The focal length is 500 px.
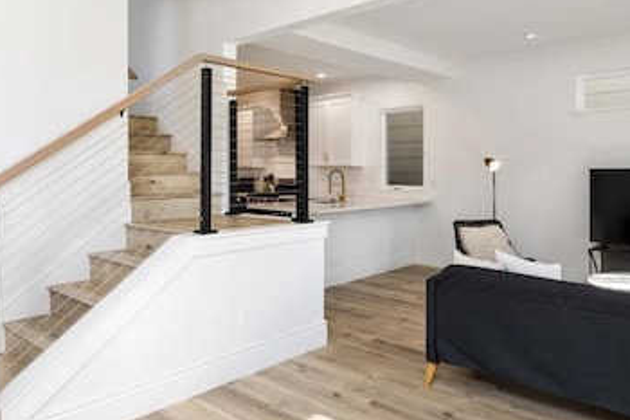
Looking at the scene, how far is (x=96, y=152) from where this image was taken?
3.52 m

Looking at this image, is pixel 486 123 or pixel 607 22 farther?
pixel 486 123

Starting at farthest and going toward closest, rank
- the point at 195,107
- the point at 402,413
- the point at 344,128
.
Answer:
the point at 344,128
the point at 195,107
the point at 402,413

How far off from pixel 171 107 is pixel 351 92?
3.48m

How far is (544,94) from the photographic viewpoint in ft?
19.8

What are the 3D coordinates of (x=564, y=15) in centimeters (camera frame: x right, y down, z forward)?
(233, -184, 470)

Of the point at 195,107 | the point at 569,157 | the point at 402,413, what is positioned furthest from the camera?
the point at 569,157

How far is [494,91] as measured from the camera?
6429 mm

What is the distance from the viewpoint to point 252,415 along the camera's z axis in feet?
9.33

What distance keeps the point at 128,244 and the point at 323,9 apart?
88.3 inches

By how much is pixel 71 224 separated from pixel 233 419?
1732 mm

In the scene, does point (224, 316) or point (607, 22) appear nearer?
point (224, 316)

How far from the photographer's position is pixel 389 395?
3.12m

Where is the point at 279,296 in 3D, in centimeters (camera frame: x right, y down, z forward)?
(-26, 60, 360)

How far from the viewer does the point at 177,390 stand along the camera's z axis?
2.98 metres

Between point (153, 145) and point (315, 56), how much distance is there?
1.99 meters

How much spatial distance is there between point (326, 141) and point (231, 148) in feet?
11.1

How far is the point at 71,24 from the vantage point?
337 centimetres

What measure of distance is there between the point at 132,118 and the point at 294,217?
6.50 feet

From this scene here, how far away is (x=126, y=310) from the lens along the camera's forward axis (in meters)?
2.73

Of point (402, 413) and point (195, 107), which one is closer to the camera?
point (402, 413)

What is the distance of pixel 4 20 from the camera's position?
120 inches

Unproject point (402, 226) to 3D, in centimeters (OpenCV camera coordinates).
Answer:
(119, 20, 702)
